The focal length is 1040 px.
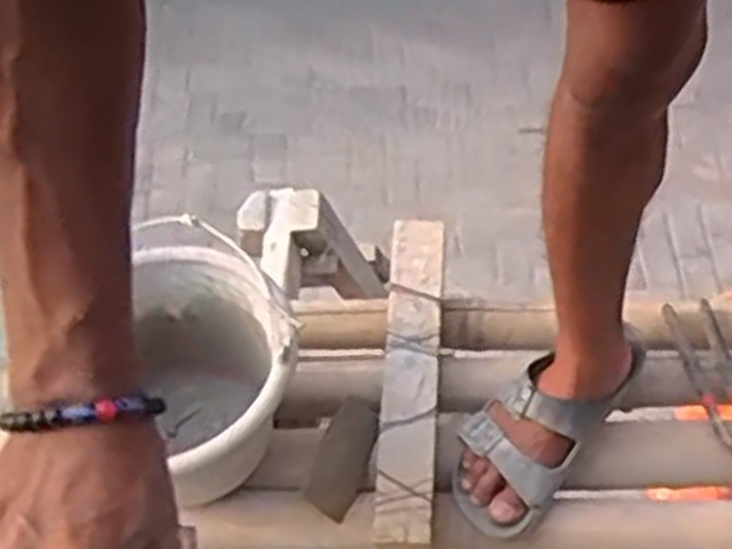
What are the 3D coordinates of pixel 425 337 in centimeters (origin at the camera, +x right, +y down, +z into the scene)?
(6.1, 6.5, 106.7)

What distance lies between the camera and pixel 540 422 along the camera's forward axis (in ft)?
3.207

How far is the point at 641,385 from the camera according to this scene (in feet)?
3.440

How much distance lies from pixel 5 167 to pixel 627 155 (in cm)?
50.6

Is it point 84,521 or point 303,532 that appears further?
point 303,532

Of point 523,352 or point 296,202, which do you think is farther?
point 296,202

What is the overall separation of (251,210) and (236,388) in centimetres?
29.4

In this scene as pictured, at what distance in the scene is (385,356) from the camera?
107.3 centimetres

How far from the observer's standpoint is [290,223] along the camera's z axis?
1275 mm

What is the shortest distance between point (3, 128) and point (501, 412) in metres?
0.679

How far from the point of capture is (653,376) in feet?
3.455

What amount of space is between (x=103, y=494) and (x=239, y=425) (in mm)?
486

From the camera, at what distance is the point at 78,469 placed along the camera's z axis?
0.417m

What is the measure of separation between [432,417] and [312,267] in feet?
1.190

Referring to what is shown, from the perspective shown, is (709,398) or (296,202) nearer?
(709,398)

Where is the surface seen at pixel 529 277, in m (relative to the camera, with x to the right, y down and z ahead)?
(0.439, 0.008, 2.785)

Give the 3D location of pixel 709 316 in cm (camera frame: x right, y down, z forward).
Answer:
(36.3, 4.5, 108.3)

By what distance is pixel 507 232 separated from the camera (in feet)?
9.497

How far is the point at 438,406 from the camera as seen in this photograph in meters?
1.048

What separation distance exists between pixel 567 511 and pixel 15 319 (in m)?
0.694

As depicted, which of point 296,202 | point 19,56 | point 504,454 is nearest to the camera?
point 19,56

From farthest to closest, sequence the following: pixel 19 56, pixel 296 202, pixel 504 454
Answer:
1. pixel 296 202
2. pixel 504 454
3. pixel 19 56

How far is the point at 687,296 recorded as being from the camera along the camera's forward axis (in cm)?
282.6
